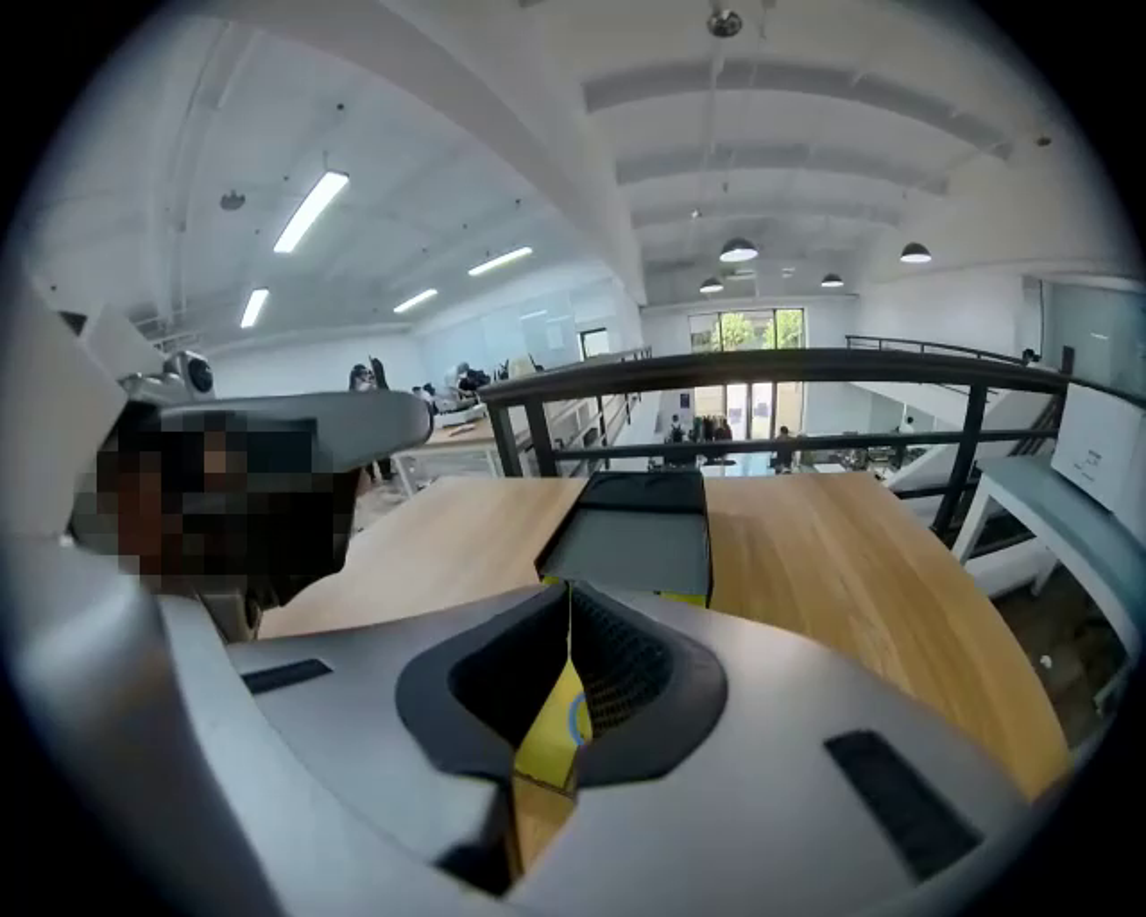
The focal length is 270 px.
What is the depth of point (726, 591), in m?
0.30
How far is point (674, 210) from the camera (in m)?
3.61
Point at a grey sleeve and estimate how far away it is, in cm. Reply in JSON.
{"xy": [641, 545], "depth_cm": 32.8}
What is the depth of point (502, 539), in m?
0.48
